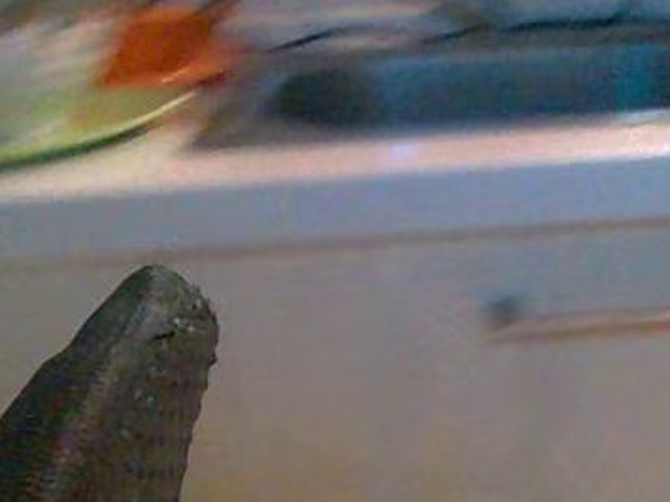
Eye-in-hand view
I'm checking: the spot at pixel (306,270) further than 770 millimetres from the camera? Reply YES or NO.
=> NO
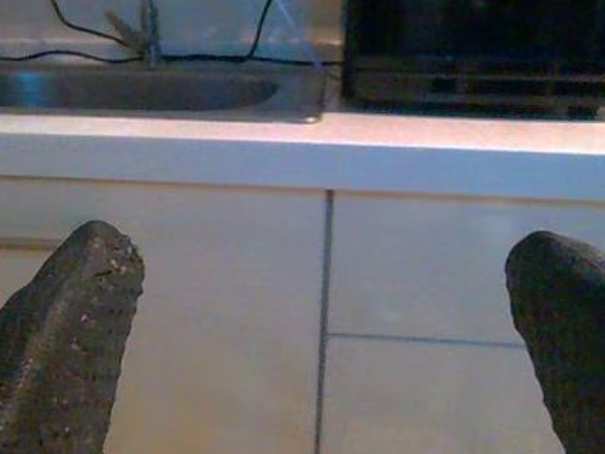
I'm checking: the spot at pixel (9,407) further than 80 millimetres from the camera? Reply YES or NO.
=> NO
